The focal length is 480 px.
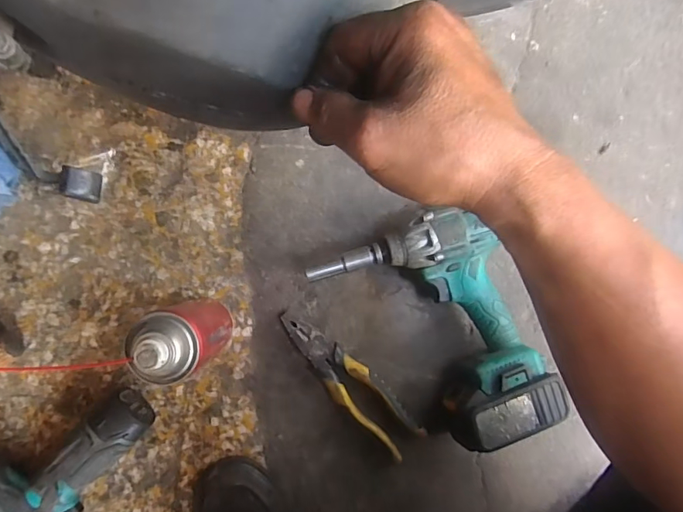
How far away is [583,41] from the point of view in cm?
56.0

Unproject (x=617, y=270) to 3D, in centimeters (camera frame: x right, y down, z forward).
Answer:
(11.7, 0.7, 20.7)

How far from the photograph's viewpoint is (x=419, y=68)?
213 millimetres

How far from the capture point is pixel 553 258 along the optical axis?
0.215 m

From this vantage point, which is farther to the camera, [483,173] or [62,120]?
[62,120]

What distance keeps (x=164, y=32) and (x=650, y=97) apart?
0.559 metres

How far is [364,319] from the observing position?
0.516 m

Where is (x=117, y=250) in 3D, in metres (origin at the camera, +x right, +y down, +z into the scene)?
(-0.233, -0.003, 0.504)

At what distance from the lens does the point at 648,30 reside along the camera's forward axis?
1.886ft

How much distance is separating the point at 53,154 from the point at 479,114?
457 millimetres

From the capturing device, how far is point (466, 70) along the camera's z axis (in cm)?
21.6

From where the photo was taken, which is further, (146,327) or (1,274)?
(1,274)

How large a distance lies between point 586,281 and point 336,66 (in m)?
0.154

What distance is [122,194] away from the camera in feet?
1.659

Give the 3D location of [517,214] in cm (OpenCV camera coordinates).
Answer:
(7.7, -1.7, 21.5)

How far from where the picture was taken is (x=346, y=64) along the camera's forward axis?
0.794ft

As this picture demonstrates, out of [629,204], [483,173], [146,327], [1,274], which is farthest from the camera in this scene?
[629,204]

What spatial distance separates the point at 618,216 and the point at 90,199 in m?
0.468

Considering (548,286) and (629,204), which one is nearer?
(548,286)

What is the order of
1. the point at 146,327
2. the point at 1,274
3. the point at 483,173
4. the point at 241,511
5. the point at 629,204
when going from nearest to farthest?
the point at 483,173
the point at 146,327
the point at 241,511
the point at 1,274
the point at 629,204

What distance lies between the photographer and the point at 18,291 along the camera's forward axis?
496 millimetres

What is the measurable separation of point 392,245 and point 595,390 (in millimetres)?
269

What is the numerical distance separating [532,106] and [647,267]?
1.292 feet
